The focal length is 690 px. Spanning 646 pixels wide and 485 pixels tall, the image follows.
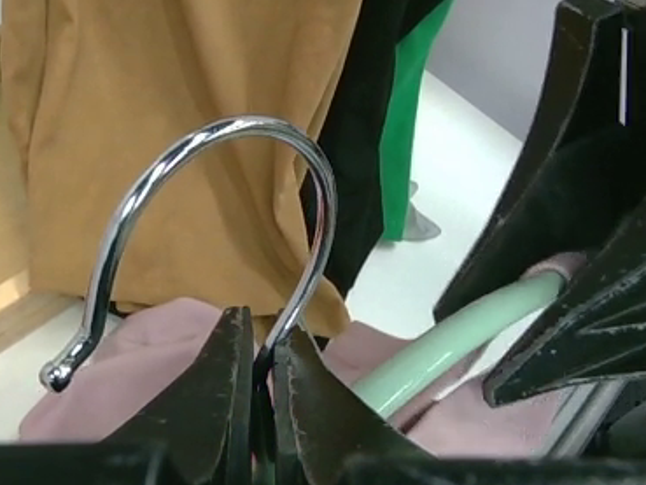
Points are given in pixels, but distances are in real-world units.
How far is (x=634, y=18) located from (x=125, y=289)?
0.330m

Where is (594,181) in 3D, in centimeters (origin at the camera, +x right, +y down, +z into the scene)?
(9.4, -2.1, 24.8)

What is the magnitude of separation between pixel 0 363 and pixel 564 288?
36.2 centimetres

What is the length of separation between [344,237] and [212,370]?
1.429 feet

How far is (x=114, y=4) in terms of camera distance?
410 millimetres

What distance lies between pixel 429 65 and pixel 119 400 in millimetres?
588

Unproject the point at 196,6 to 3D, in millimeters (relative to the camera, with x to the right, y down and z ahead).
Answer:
(-77, -143, 408)

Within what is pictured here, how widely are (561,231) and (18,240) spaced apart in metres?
0.387

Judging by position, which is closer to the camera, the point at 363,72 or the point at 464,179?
the point at 363,72

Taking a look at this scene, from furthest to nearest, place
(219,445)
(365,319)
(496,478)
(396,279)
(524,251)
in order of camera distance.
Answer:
(396,279), (365,319), (524,251), (219,445), (496,478)

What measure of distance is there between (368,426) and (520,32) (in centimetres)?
73.9

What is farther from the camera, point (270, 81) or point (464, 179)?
point (464, 179)

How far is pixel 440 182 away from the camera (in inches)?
26.87

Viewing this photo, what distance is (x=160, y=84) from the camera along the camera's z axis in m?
0.443

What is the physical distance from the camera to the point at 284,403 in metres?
0.093

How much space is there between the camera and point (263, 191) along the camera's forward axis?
473mm

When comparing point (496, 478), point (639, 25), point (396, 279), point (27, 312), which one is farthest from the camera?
point (396, 279)

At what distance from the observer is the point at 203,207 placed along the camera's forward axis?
47.6cm

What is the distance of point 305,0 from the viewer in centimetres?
41.3

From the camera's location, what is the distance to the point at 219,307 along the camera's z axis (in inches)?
17.99

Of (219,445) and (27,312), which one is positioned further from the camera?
(27,312)

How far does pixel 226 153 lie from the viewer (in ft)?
1.553

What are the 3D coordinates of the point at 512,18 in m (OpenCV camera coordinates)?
(0.201, -0.240, 0.751)
